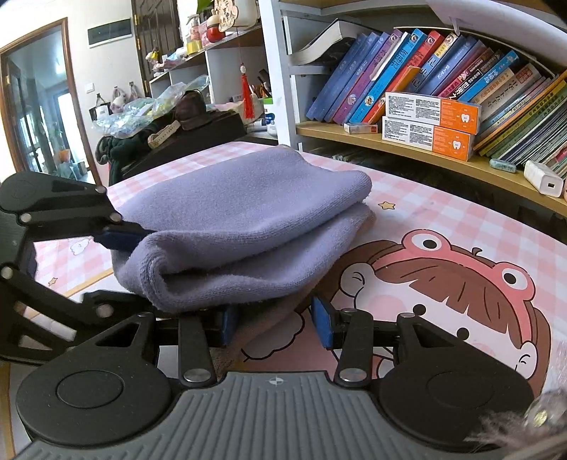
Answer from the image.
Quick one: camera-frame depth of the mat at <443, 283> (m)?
0.173 meters

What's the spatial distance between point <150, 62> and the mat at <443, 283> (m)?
2.323 meters

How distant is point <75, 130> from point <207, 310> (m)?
2.965 meters

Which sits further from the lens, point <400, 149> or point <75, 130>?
Point <75, 130>

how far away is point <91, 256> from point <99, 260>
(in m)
0.024 meters

